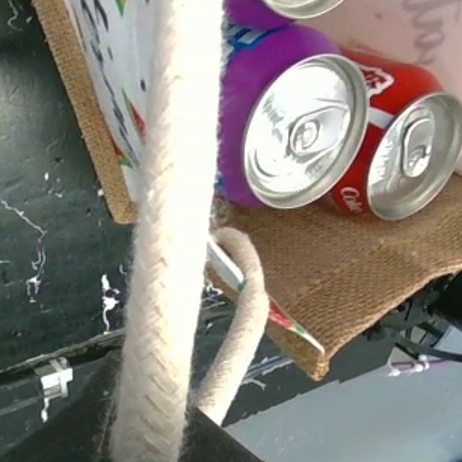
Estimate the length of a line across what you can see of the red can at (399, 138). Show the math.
Real size ≈ 6.2 cm
Edge pixels: (391, 220), (408, 64)
Apparent size = √((408 - 391)² + (220 - 64)²) = 157 px
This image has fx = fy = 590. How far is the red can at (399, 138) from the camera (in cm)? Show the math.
Distance = focal length × real size / apparent size = 590 × 6.2 / 157 = 23.3 cm
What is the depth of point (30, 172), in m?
0.29
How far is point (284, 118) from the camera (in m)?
0.19
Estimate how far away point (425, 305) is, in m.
0.54
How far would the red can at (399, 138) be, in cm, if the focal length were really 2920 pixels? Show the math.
Distance = focal length × real size / apparent size = 2920 × 6.2 / 157 = 115.3 cm
